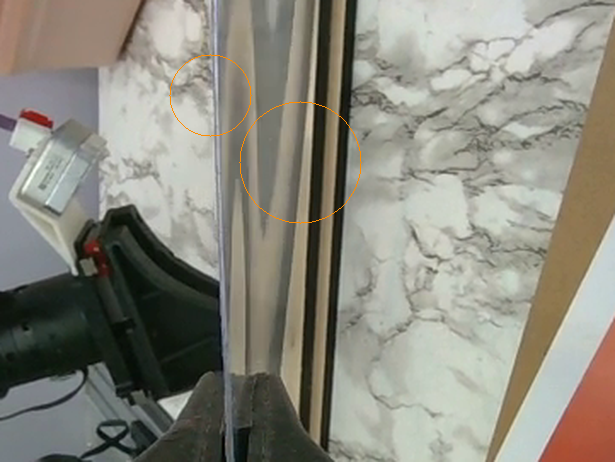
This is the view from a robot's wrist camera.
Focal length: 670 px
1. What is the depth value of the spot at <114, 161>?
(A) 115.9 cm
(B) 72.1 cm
B
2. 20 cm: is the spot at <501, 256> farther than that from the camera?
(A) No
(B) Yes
B
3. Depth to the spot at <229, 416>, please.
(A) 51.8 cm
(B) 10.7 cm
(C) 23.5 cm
B
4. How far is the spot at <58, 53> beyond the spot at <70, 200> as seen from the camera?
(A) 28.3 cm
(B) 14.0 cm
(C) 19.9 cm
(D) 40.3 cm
A
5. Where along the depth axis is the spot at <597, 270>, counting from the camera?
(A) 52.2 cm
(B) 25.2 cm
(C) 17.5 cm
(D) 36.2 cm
B
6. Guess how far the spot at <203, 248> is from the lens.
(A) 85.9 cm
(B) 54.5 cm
B
